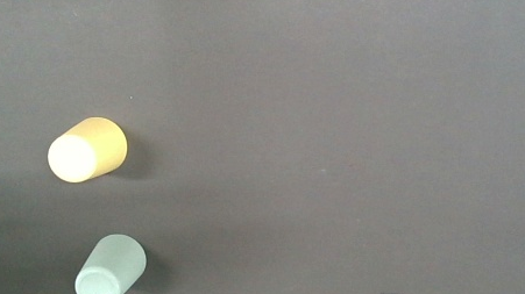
Input: Does the yellow plastic cup at 93,148 measure less than 10cm from side to side?
Output: yes
Input: Let me know the depth of the yellow plastic cup at 93,148.
Output: approx. 52.4cm
Input: In the real world, how long is the yellow plastic cup at 93,148?
Output: approx. 10.2cm
